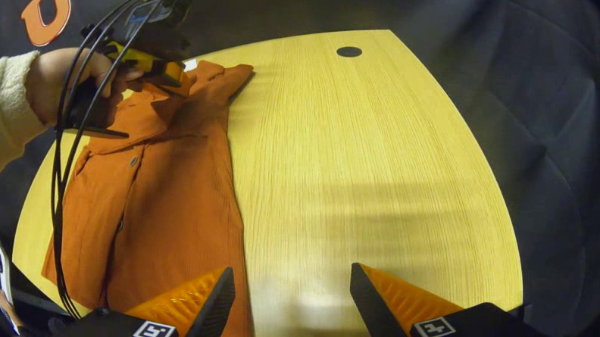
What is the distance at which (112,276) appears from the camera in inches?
7.75

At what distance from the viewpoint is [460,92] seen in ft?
2.180

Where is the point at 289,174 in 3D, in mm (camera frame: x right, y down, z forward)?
(-12, 8, 270)

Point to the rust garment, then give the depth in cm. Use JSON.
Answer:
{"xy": [161, 193], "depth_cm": 26.9}

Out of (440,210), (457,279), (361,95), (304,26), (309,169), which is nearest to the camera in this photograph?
(457,279)

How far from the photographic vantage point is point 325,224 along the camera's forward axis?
0.225 metres

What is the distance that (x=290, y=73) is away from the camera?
0.430 meters

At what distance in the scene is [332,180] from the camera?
255 millimetres

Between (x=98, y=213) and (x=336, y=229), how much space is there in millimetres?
319

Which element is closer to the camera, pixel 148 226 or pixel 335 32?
pixel 148 226

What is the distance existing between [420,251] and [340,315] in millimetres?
95

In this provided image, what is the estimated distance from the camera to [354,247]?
206 millimetres

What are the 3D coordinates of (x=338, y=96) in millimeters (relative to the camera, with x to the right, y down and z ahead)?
(59, -125, 357)

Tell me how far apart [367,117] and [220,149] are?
0.201 m

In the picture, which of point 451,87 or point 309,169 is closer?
point 309,169

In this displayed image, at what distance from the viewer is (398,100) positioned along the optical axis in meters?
0.333

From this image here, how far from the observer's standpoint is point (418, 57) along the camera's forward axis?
592 millimetres

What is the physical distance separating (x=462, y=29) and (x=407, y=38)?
0.184 m

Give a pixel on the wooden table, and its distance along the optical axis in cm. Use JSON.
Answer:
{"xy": [373, 193], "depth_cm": 23.7}
